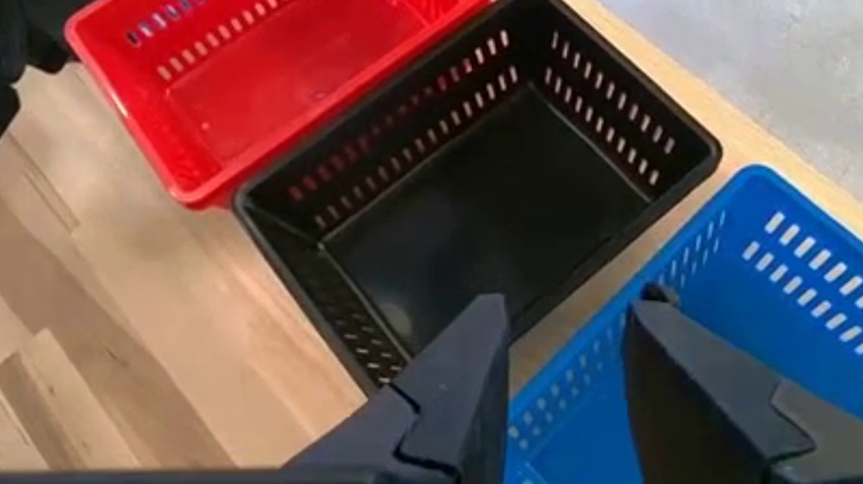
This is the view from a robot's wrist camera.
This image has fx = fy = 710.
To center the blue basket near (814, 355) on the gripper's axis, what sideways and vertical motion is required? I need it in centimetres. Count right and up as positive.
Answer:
[11.8, -10.3]
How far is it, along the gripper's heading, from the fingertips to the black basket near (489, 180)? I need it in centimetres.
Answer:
21.0
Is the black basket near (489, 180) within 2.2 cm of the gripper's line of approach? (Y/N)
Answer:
N
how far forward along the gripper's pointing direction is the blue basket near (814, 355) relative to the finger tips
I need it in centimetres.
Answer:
15.1
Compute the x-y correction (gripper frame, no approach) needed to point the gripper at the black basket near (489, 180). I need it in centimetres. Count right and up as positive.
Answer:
[-1.5, -4.7]
